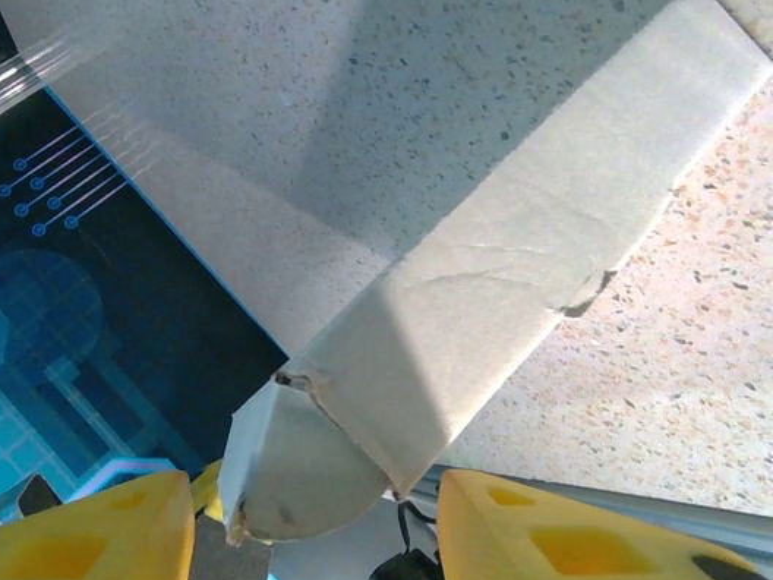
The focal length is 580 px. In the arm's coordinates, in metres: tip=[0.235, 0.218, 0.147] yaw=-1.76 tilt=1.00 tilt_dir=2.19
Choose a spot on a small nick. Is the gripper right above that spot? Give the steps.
Small nick: at (583, 295)
Spot straight below the gripper: (377, 438)
Error right in the image: about 0.008 m
Error up in the image: about 0.002 m
Image right, in the arm's axes = (cos(yaw), sin(yaw)) = (cos(-1.76), sin(-1.76)) = (-0.188, -0.982)
Image up, in the arm's axes = (-sin(yaw), cos(yaw)) = (0.982, -0.188)
Move = error right * image right + error up * image up = 0.008 * (-0.188, -0.982) + 0.002 * (0.982, -0.188) = (0.000, -0.008) m
Target = tip + move = (0.235, 0.218) + (0.000, -0.008) = (0.235, 0.210) m
Length of the move = sqrt(0.000^2 + (-0.008)^2) = 0.008 m
Lined up (within 0.02 m)? 0.008 < 0.02, so yes
